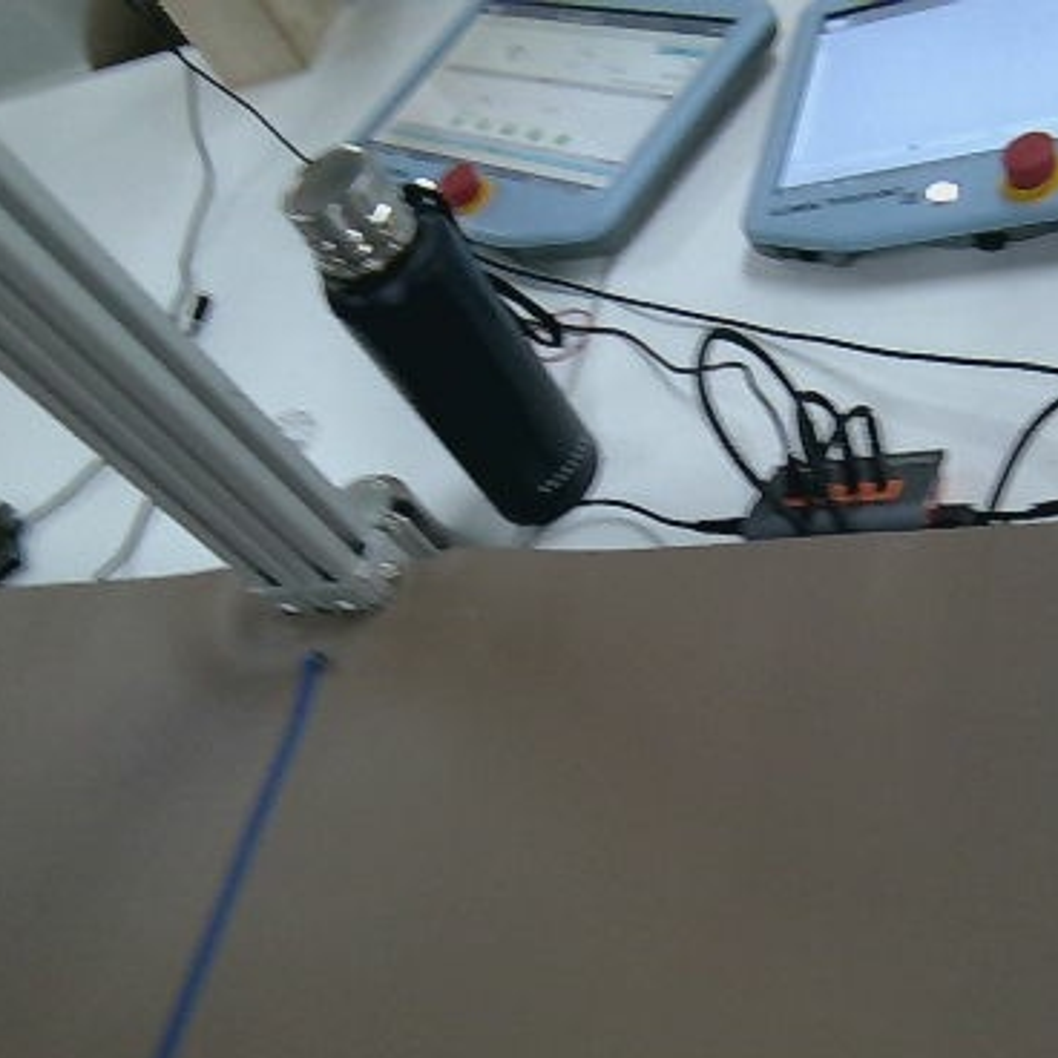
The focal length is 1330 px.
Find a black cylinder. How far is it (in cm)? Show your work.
Location: (444, 329)
Edges: (324, 152), (552, 518)
Apparent size = √((552 - 324)² + (518 - 152)²) = 431 px
Real size ≈ 19.0 cm
Distance from the camera = focal length × real size / apparent size = 1330 × 19.0 / 431 = 58.6 cm
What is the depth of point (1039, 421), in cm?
58.6
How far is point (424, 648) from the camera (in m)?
0.558
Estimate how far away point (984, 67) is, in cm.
71.9
